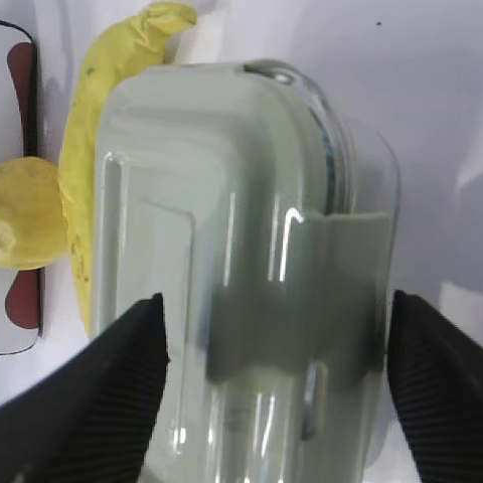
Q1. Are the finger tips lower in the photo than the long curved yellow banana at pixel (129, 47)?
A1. yes

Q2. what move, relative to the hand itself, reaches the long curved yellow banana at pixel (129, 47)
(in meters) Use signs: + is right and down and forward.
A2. -0.063, -0.053, +0.138

